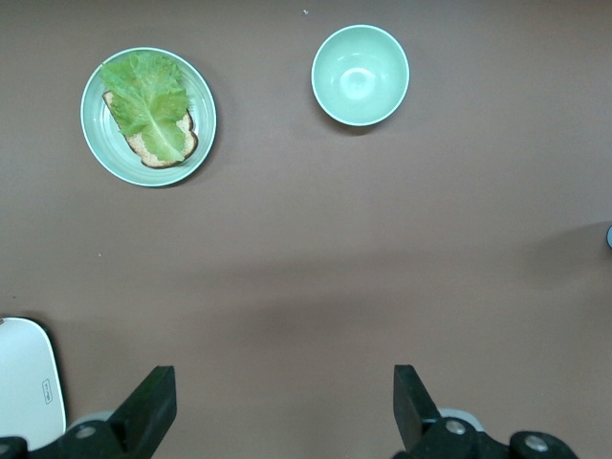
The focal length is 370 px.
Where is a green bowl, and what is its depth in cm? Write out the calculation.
Position in the image: (360, 66)
Edges: (360, 25), (360, 125)
Span in the image = 125 - 25 = 100 px
Actual span ≈ 13.4 cm
Depth = focal length * actual span / span in the image = 370 * 13.4 / 100 = 49.6 cm
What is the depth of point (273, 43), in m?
0.56
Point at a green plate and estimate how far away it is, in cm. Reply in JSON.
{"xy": [107, 143], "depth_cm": 55.9}
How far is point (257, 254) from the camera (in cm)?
59.6
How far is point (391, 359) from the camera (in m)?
0.62
